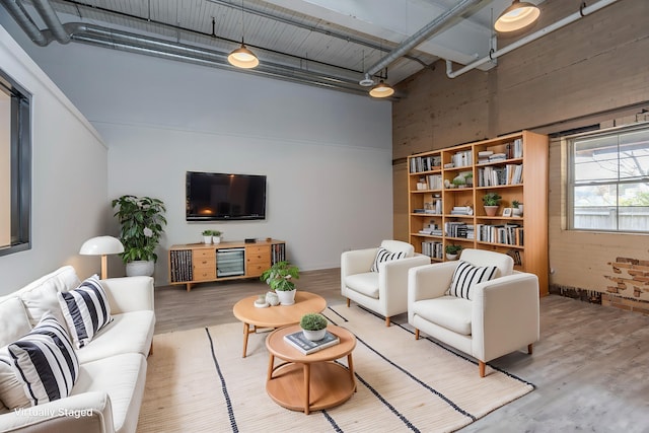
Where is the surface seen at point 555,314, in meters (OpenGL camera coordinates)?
(2.61, -1.11, -3.48)

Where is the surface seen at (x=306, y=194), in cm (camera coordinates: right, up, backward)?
(-35, 44, -613)

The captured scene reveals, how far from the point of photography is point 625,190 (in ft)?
12.2

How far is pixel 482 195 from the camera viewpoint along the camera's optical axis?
4785mm

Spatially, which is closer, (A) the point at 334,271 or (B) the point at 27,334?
(B) the point at 27,334

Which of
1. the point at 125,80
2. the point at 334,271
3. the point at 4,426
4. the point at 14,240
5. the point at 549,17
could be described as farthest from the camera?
the point at 334,271

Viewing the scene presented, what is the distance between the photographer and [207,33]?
477cm

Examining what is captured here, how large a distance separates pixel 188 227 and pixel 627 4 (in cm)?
644

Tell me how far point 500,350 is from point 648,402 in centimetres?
83

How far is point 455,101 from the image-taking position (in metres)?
5.48

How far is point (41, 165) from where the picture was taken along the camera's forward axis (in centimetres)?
244

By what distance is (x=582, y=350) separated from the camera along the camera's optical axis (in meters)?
2.62

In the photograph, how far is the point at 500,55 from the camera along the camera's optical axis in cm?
434

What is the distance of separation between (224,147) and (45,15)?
8.61 ft

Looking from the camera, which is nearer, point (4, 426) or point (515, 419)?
point (4, 426)

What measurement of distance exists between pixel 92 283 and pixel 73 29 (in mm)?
3604

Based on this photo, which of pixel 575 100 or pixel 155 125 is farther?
pixel 155 125

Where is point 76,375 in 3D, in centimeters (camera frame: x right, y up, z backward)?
(-120, -77, -149)

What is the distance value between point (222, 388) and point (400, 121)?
6.20 m

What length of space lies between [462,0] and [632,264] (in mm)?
3534

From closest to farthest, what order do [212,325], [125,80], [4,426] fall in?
[4,426], [212,325], [125,80]

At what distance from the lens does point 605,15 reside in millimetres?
3570

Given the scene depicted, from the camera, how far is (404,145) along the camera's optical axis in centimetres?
670
